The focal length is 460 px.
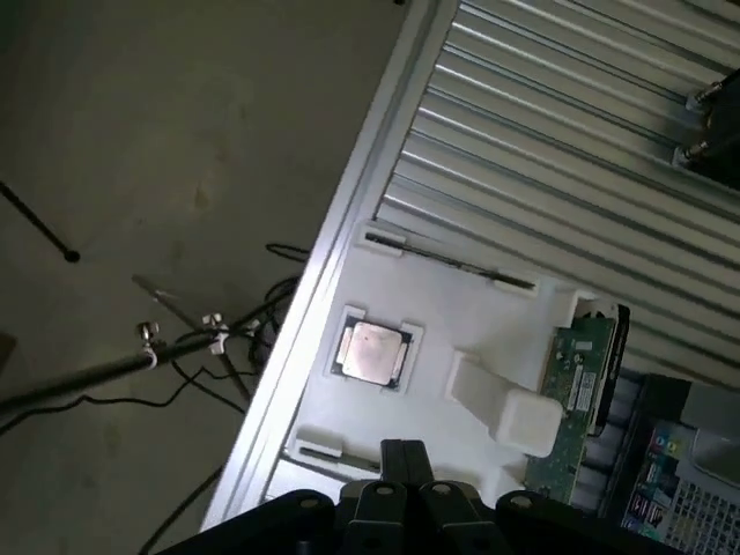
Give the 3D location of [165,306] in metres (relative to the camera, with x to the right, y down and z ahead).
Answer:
(-0.531, 0.063, 1.184)

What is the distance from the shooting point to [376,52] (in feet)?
4.111

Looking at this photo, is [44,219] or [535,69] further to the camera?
[44,219]

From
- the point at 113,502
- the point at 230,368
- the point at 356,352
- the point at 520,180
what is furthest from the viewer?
the point at 113,502

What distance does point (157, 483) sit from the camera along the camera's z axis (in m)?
1.170

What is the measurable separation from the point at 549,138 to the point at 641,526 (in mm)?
309

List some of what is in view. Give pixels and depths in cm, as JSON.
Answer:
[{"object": "white plastic tray", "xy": [463, 330], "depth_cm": 36.0}, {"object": "ribbed metal table", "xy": [578, 139], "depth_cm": 38.2}, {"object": "square silver-topped processor chip", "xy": [372, 353], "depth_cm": 34.3}, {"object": "green-and-black expansion card", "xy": [578, 383], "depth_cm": 30.8}, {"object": "grey floor", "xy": [140, 139], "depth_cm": 123.3}, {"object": "white block-shaped handle", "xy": [509, 414], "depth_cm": 21.9}]

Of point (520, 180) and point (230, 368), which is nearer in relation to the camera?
point (520, 180)

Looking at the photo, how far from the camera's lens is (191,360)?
119.2 cm

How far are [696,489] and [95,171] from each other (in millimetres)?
1400

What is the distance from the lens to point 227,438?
1179 millimetres

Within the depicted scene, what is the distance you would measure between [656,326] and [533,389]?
0.121 m

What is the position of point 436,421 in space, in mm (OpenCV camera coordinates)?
(53, 109, 357)

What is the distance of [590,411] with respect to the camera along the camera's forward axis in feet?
0.947

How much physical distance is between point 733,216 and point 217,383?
1118 mm

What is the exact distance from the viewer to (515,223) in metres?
0.377

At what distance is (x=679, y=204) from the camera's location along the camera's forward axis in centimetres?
38.3

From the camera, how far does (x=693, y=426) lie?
0.307 meters
